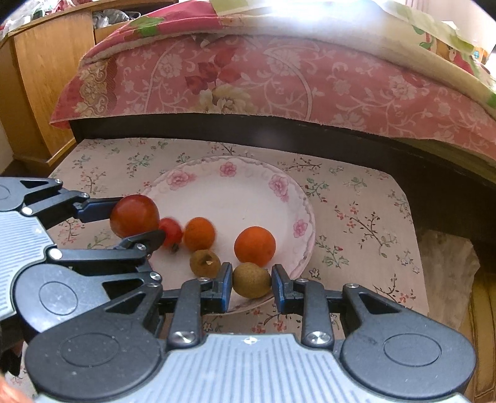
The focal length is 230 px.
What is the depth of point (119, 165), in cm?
31.3
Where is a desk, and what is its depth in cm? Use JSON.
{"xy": [356, 217], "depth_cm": 24.9}
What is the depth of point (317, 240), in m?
0.230
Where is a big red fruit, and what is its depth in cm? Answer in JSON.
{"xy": [133, 215], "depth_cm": 16.5}
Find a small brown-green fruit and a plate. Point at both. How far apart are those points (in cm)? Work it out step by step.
Small brown-green fruit: at (251, 280), depth ≈ 13.8 cm
Plate: at (236, 189), depth ≈ 26.4 cm
Gap across the image ≈ 7.1 cm
Depth gap = 26.4 - 13.8 = 12.6 cm
Total distance = √(gap across the image² + depth gap²) = √(7.1² + 12.6²) = 14.5 cm
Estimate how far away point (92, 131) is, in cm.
35.6
